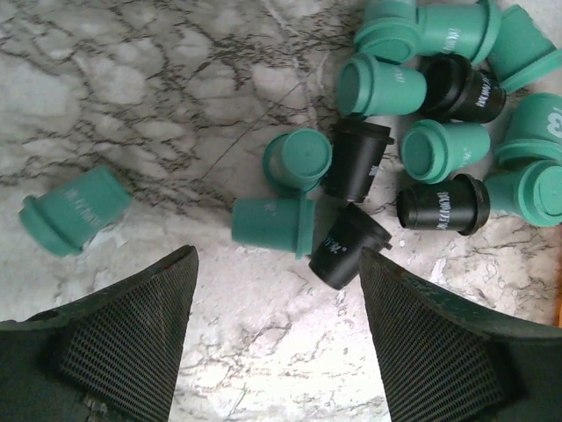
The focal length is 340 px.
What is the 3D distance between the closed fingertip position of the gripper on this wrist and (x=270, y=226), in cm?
2.8

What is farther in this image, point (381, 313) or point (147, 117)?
point (147, 117)

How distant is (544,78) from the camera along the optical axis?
224 millimetres

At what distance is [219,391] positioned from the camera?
0.206 meters

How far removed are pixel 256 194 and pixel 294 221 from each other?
1.51 inches

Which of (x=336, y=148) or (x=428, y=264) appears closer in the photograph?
(x=336, y=148)

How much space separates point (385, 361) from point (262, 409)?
0.131m

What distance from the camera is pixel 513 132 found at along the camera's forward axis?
0.205 metres

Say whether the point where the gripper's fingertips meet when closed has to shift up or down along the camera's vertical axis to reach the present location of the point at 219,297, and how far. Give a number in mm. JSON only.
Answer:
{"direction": "down", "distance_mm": 32}

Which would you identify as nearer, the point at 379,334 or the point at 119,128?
the point at 379,334

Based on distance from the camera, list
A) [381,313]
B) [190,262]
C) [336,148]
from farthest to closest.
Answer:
1. [336,148]
2. [190,262]
3. [381,313]

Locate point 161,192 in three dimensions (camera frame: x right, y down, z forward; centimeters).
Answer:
(-6.8, -1.1, 19.4)

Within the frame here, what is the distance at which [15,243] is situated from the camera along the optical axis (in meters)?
0.185

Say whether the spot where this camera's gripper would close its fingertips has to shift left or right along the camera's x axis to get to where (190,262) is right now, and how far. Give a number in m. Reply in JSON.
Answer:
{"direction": "left", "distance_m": 0.030}

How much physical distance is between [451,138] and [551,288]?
0.142 metres

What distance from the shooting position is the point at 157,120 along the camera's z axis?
7.53 inches

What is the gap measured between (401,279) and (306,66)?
14.6cm

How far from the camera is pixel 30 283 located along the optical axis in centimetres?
18.7

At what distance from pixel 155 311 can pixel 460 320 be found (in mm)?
81

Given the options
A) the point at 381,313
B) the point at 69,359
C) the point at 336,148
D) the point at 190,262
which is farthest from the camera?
the point at 336,148

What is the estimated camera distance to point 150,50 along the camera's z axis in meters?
0.188

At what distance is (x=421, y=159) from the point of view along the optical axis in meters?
0.192

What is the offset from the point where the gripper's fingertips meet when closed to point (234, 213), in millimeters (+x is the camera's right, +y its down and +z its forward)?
(-18, -17, 29)

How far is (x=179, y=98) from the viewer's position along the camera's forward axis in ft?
0.630

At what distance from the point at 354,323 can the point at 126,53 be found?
20.6 centimetres

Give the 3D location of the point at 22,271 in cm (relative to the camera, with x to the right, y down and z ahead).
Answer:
(-14.1, 3.2, 18.6)

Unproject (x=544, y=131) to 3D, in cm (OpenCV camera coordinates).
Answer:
(15.0, -4.6, 19.4)
